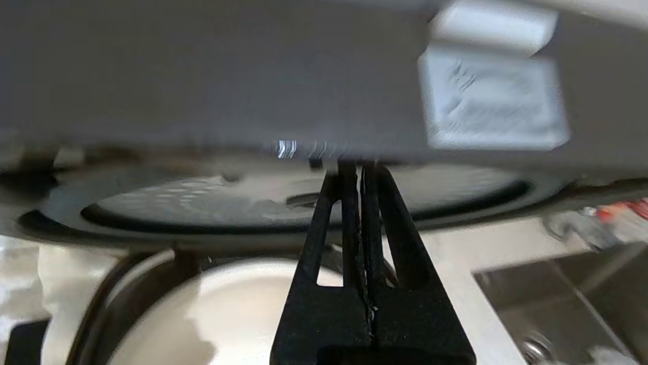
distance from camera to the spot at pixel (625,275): 856 mm
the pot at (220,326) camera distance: 365 mm
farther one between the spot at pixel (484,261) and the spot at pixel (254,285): the spot at pixel (484,261)
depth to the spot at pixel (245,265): 339 mm
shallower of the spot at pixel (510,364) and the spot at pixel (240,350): the spot at pixel (240,350)
